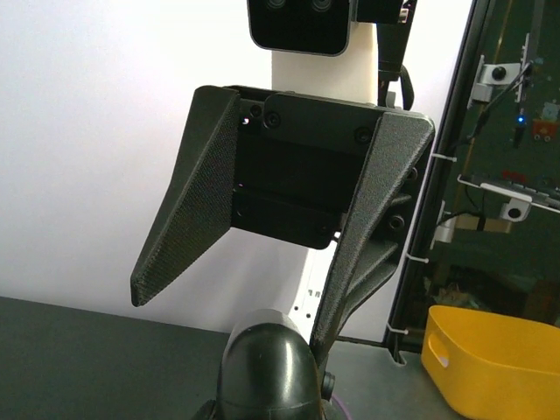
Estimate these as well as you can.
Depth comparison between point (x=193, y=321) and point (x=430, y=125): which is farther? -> Point (x=193, y=321).
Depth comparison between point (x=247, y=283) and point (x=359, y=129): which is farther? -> Point (x=247, y=283).
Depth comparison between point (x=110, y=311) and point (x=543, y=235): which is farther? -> Point (x=543, y=235).
